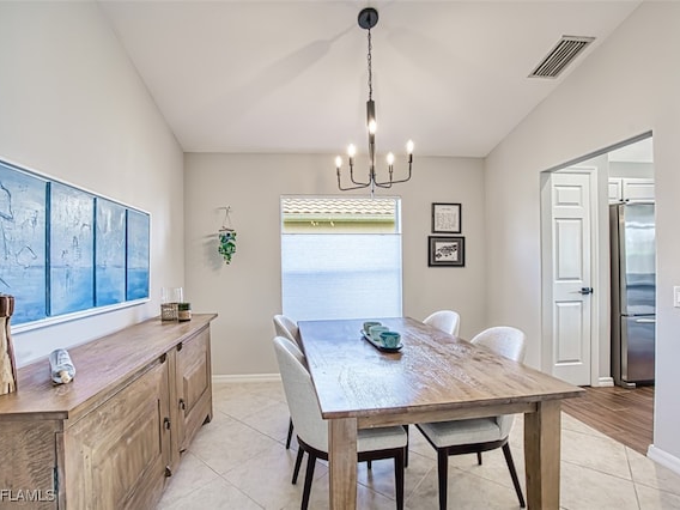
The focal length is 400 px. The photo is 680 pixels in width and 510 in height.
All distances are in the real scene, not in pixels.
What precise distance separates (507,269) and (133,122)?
3.68 m

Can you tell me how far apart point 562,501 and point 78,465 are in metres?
2.22

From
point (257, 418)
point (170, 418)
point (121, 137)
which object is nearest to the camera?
point (170, 418)

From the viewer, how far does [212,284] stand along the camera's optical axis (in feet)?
14.1

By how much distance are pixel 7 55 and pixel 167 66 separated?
1479mm

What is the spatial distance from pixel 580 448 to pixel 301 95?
342cm

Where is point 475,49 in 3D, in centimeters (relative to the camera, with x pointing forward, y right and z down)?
(297, 102, -154)

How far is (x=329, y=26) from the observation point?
9.05 ft

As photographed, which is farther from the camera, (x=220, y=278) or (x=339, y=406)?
(x=220, y=278)

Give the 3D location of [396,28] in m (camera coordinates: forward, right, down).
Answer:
(2.77, 0.40, -1.58)

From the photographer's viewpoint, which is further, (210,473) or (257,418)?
(257,418)

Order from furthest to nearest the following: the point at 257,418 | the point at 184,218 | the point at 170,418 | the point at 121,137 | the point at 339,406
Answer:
the point at 184,218 → the point at 257,418 → the point at 121,137 → the point at 170,418 → the point at 339,406

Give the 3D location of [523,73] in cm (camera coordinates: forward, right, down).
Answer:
(320, 150, -148)

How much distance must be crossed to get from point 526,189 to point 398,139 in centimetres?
138

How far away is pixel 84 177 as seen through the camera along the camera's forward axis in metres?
2.28

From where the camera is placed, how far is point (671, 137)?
7.66ft

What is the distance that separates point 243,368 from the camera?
4338 millimetres

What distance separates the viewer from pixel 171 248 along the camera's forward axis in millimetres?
3867

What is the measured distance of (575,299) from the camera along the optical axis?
3819 millimetres

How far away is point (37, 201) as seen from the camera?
72.6 inches

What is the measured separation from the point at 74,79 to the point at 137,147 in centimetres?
87

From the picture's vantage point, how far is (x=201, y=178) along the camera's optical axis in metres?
4.33

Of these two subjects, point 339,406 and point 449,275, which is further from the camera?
point 449,275
